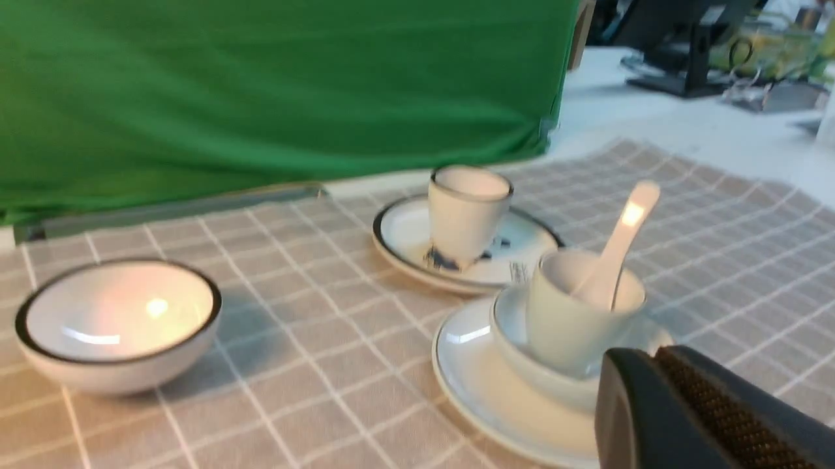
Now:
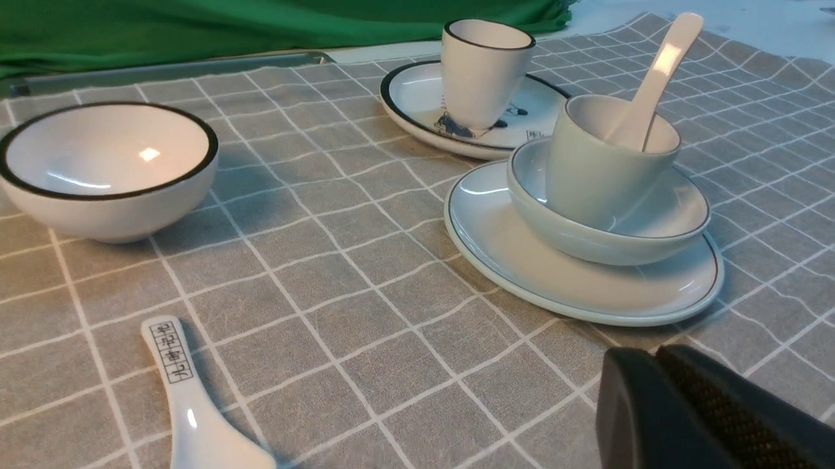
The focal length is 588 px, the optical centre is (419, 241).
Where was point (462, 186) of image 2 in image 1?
[447, 330]
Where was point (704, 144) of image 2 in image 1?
[678, 270]
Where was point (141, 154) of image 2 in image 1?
[149, 306]
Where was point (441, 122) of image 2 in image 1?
[429, 255]
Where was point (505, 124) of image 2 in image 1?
[489, 255]
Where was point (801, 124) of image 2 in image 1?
[770, 246]
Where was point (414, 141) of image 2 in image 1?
[404, 276]
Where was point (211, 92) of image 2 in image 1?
[215, 231]
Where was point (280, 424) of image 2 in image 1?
out of view
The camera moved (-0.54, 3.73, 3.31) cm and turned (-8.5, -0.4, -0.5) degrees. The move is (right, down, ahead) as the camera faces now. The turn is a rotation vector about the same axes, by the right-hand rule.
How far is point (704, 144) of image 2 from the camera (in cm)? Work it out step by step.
In image 1: (678, 270)
Lens distortion: small
With the camera's turn undone = (678, 270) rotated by (8.5, 0.4, 0.5) degrees = (684, 185)
Shift in y = 185 - 144 = 41 px
Pixels from centre = 185 - 241 = -56 px
Depth = (focal length * move down - pixels from centre * move ahead) / shift = (588 * 3.73 - (-56) * 3.31) / 41 = (2193.24 - (-185.36)) / 41 = 2378.6 / 41 = 58.0 cm
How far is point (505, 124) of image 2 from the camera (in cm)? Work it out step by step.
In image 1: (489, 255)
Lens distortion: small
With the camera's turn undone = (489, 255) rotated by (8.5, 0.4, 0.5) degrees = (494, 168)
Shift in y = 168 - 124 = 44 px
Pixels from centre = 168 - 241 = -73 px
Depth = (focal length * move down - pixels from centre * move ahead) / shift = (588 * 3.73 - (-73) * 3.31) / 44 = (2193.24 - (-241.63)) / 44 = 2434.87 / 44 = 55.3 cm
